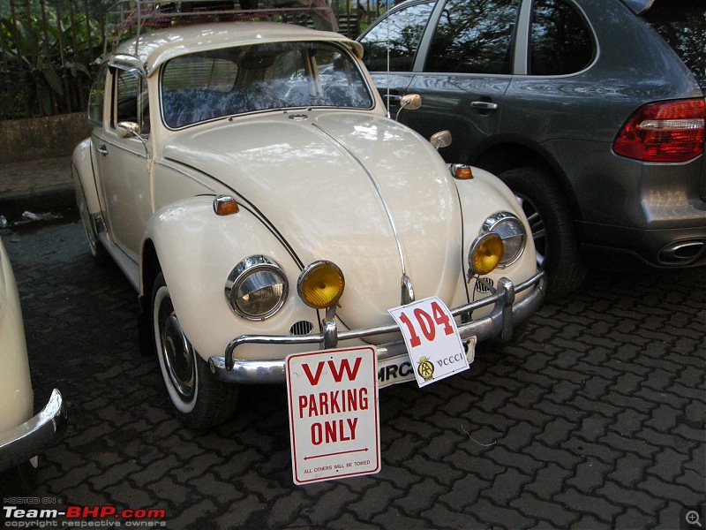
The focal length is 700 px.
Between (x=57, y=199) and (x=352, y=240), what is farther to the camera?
(x=57, y=199)

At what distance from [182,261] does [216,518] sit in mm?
1045

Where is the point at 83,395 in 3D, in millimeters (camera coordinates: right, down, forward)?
(-1422, 687, 3703)

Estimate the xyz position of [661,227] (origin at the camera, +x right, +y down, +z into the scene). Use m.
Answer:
(1.68, -0.20, 3.82)

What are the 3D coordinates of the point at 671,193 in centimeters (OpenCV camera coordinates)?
(173, -39, 383)

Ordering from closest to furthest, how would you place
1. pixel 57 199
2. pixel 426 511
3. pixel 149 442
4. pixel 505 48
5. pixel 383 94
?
pixel 426 511, pixel 149 442, pixel 505 48, pixel 383 94, pixel 57 199

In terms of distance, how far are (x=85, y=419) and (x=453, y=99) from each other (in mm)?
3200

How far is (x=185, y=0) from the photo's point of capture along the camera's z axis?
14.0ft

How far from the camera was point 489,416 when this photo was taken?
3.41 m

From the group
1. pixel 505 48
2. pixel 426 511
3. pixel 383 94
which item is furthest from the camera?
pixel 383 94

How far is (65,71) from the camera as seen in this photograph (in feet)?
29.1

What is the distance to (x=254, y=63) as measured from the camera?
13.4ft

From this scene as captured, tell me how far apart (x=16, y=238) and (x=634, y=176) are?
17.5 feet

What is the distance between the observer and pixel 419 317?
2.84m

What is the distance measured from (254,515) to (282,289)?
904mm

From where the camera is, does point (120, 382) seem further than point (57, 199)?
No

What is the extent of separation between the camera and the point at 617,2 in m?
4.12

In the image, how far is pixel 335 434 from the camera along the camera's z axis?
277 cm

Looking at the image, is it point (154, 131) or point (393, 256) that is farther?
point (154, 131)

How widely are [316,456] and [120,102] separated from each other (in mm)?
2969

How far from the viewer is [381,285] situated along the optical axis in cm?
299

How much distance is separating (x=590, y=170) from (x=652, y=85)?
0.56 meters

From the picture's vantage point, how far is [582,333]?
4215 millimetres
